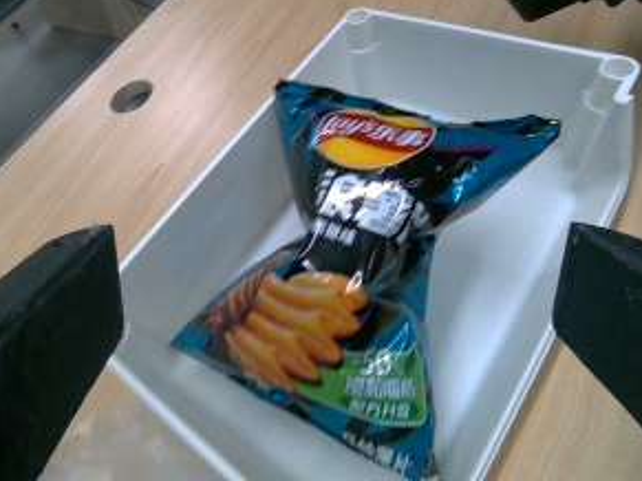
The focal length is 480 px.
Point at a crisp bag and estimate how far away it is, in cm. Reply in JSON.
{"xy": [309, 329], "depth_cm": 21.6}
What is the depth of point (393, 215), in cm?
21.2
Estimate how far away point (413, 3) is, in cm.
46.8
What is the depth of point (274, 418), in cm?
28.2
